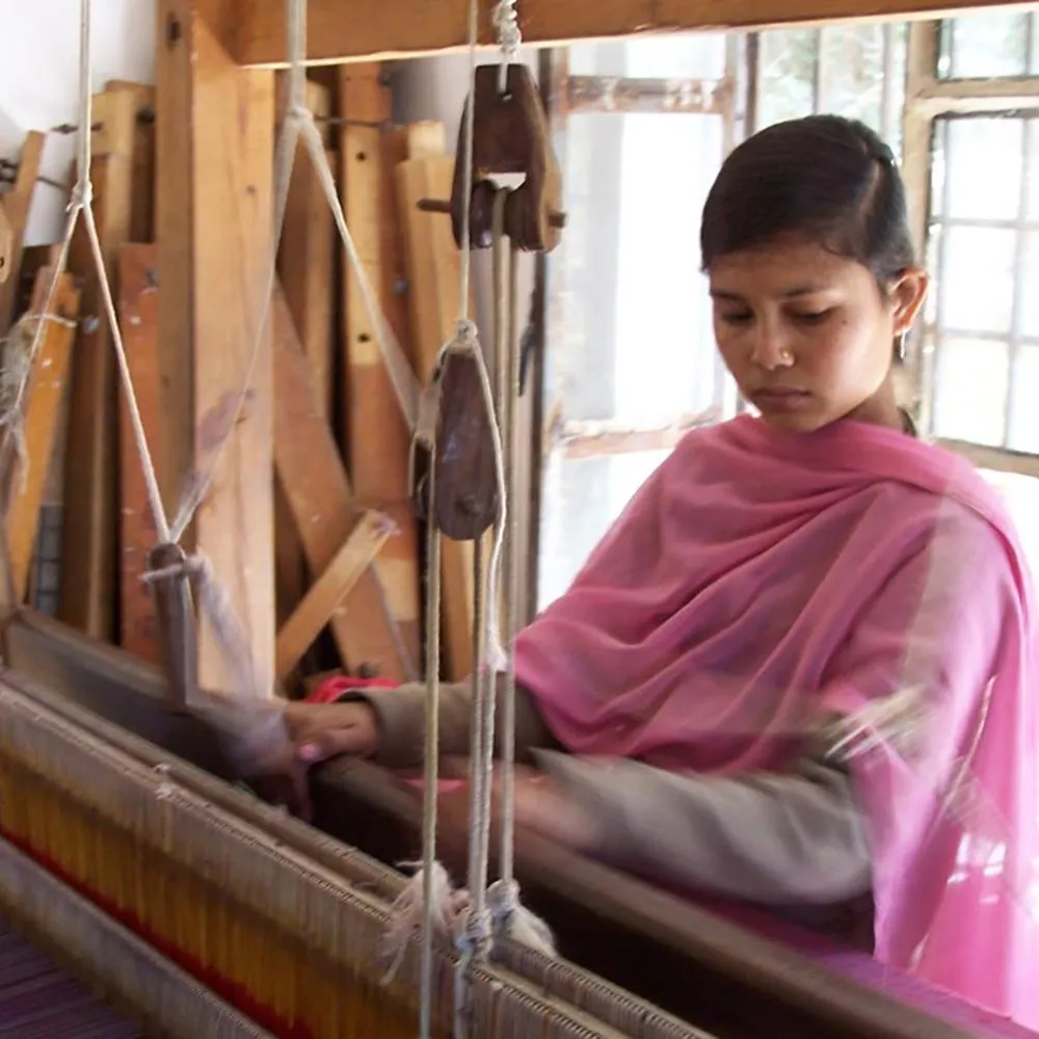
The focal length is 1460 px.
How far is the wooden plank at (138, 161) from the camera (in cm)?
275.4
